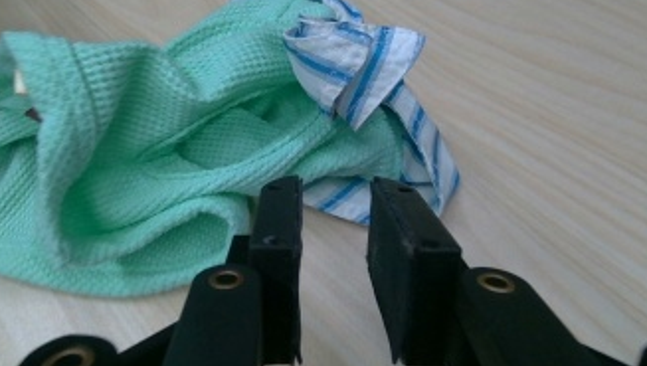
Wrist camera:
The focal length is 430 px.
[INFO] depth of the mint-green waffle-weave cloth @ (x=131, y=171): 14.9 cm
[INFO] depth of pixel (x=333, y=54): 13.7 cm
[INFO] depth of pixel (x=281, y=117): 16.4 cm
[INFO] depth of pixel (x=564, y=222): 16.6 cm
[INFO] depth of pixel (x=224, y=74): 14.6 cm
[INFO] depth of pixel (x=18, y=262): 15.1 cm
